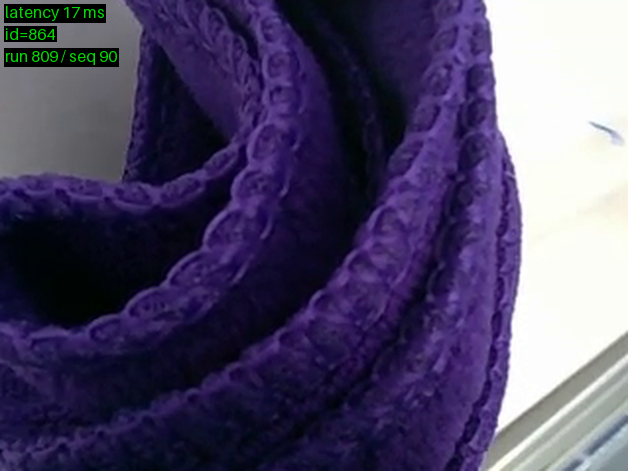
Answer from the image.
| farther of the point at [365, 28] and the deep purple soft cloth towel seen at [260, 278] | The point at [365, 28] |
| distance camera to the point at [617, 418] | 40.1 cm |
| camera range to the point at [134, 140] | 11.2 cm |
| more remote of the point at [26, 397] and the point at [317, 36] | The point at [317, 36] |
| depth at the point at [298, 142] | 7.7 cm |
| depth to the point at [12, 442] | 7.4 cm |
